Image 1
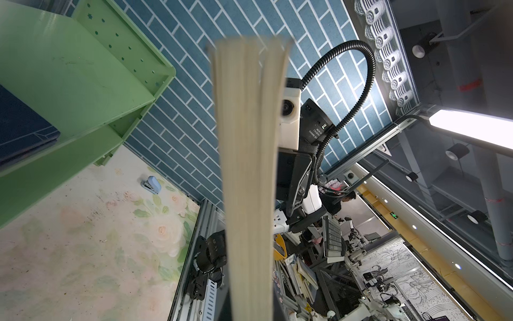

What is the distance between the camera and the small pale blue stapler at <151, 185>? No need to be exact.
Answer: Approximately 62 centimetres.
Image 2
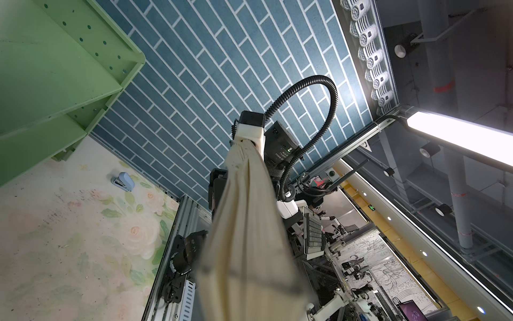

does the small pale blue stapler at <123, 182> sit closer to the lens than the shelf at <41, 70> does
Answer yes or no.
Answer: No.
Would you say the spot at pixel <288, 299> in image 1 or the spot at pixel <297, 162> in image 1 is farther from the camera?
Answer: The spot at pixel <288, 299> in image 1.
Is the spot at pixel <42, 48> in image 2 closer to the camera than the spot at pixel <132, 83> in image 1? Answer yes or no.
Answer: Yes.
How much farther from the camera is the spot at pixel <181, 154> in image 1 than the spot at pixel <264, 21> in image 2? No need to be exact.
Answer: 23 centimetres.
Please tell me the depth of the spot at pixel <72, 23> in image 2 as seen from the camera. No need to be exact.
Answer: Approximately 34 centimetres.
